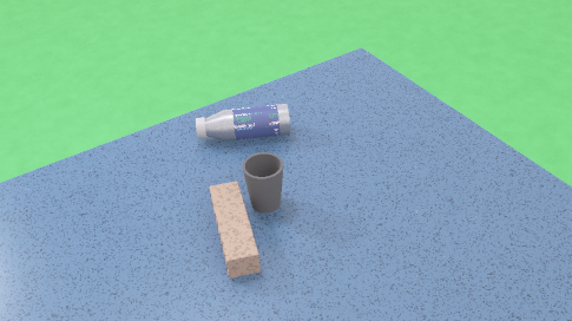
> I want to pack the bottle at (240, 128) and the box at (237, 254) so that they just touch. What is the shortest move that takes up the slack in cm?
11.4
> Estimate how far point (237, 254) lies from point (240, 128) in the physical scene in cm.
24.5
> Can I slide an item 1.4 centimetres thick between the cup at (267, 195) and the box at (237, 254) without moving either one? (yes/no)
no
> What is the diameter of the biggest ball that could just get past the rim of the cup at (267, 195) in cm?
4.5
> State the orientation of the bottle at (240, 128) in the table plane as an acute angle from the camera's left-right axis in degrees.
7
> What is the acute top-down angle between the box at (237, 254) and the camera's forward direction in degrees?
12
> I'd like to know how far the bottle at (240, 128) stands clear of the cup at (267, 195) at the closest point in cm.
10.6
